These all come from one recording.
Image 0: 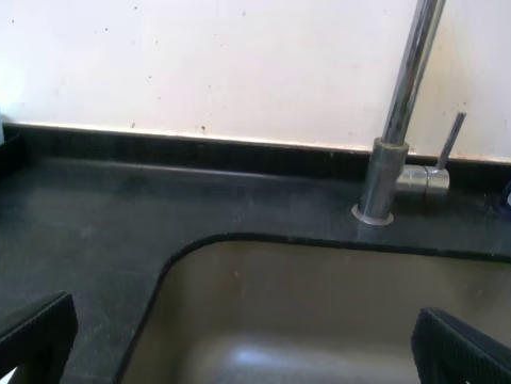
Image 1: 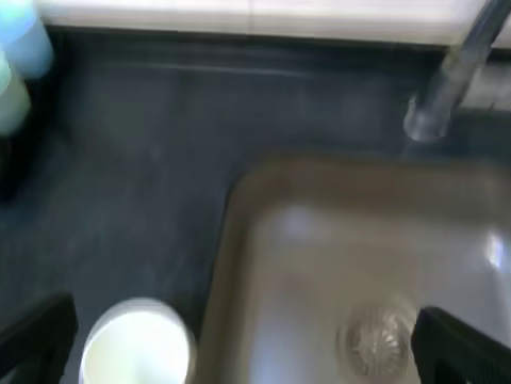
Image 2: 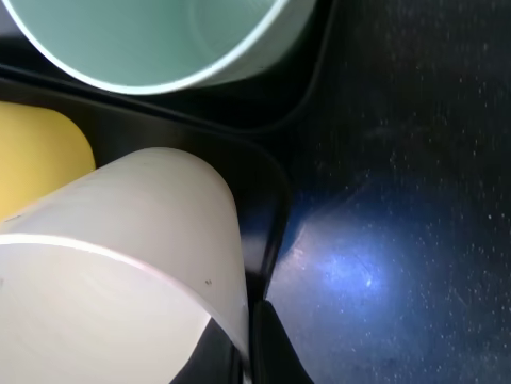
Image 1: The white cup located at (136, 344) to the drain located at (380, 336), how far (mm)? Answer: 227
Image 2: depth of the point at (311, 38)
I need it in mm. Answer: 140
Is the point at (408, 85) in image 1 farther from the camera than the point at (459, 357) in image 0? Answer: Yes.
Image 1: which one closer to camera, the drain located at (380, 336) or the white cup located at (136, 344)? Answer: white cup
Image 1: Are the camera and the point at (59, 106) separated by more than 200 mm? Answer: Yes.
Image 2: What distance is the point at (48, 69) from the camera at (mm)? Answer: 170
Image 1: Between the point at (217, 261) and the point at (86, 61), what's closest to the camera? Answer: point at (217, 261)
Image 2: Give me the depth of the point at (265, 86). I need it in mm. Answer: 147
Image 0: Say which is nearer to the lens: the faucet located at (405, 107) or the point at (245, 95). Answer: faucet located at (405, 107)
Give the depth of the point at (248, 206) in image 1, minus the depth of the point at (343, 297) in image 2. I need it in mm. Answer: 228
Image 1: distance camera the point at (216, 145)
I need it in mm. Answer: 423
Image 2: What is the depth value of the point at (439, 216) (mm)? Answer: 145
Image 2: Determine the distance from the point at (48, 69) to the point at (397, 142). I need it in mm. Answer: 168
